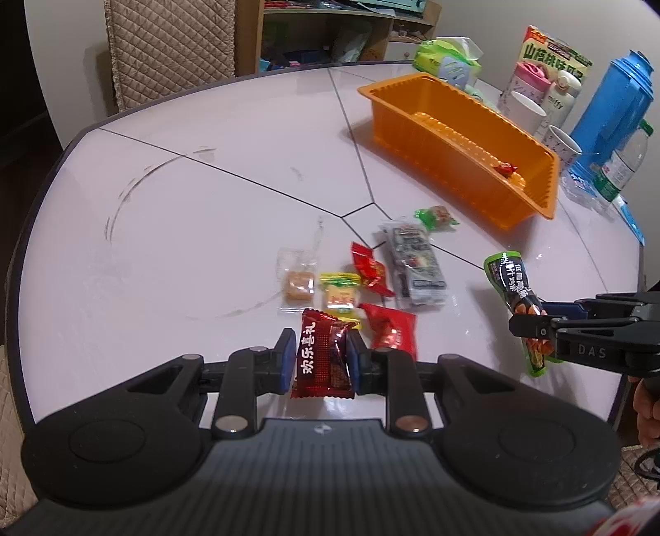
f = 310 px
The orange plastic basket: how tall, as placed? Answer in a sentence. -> The orange plastic basket stands 68mm high.
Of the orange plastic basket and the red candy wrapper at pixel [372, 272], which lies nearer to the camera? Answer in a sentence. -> Between the orange plastic basket and the red candy wrapper at pixel [372, 272], the one that comes first in depth is the red candy wrapper.
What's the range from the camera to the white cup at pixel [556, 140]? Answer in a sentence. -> The z-distance from the camera to the white cup at pixel [556, 140] is 421mm.
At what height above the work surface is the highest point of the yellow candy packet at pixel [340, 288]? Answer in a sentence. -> The top of the yellow candy packet at pixel [340, 288] is 15mm above the work surface.
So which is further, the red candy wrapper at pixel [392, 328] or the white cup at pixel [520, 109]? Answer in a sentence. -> Between the red candy wrapper at pixel [392, 328] and the white cup at pixel [520, 109], the more distant from the lens is the white cup.
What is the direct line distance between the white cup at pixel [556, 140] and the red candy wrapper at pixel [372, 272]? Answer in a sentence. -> Taking depth into account, the white cup at pixel [556, 140] and the red candy wrapper at pixel [372, 272] are 501mm apart.
